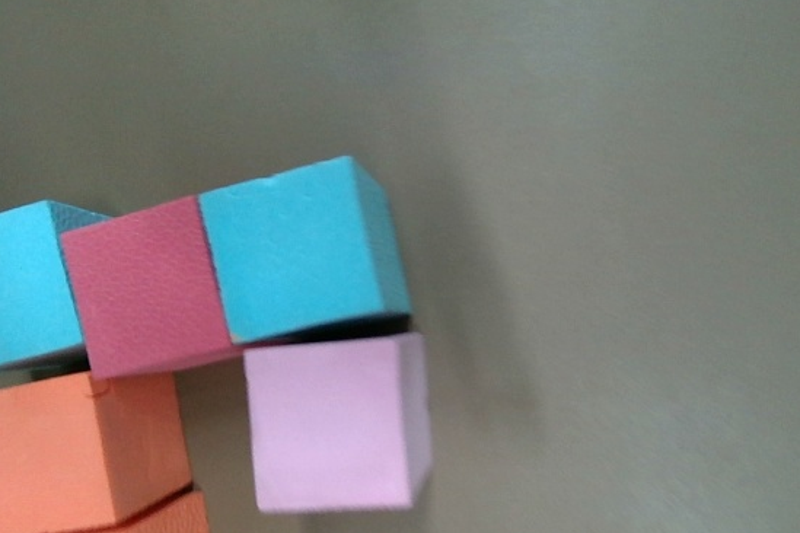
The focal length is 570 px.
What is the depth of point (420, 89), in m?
0.260
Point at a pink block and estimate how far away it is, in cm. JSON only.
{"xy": [340, 408], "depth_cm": 20.7}
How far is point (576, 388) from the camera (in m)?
0.256
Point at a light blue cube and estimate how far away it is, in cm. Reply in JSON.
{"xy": [300, 239], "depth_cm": 20.7}
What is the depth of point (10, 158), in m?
0.288
